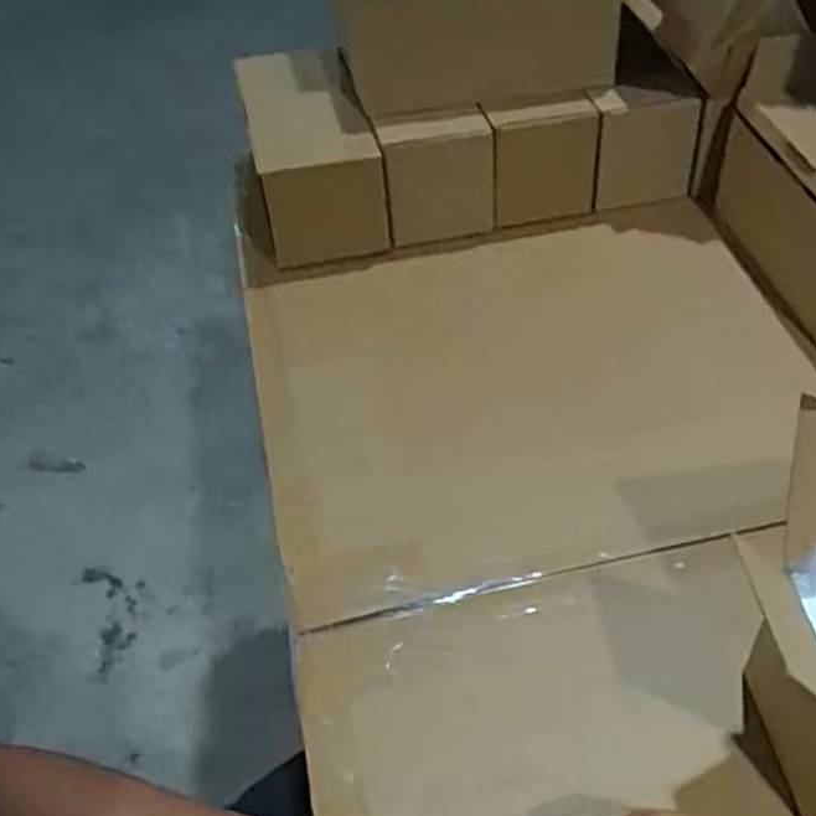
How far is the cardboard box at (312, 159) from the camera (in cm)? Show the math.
Endpoints: (296, 50), (341, 259)
Physical size ≈ 18.6 cm
Size in pixels = sqrt((341 - 296)^2 + (259 - 50)^2) = 214 px
Focal length ≈ 910 px
Depth = focal length * physical size / size in pixels = 910 * 18.6 / 214 = 79.1 cm
